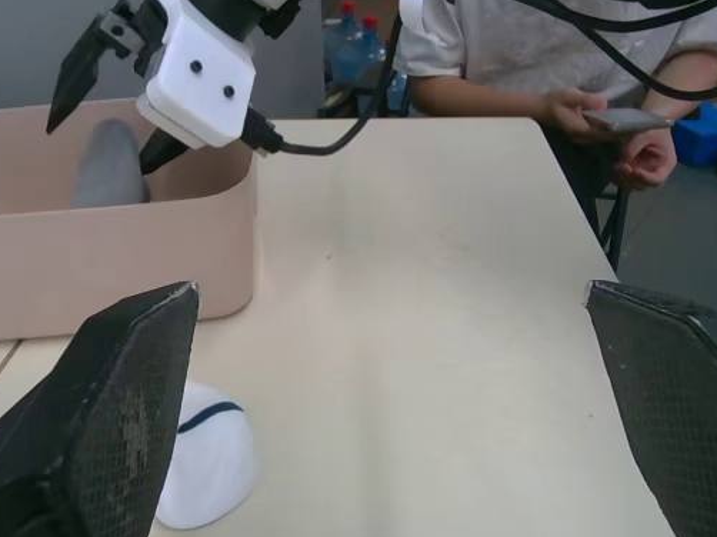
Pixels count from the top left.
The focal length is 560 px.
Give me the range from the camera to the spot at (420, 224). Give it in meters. 0.44 meters
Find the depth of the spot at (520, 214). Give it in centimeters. 45 centimeters
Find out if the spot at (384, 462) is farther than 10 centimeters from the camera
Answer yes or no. yes
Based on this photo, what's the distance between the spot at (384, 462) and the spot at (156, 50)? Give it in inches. 9 inches
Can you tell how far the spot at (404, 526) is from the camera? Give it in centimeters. 25 centimeters
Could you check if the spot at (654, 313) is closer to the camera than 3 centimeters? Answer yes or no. no
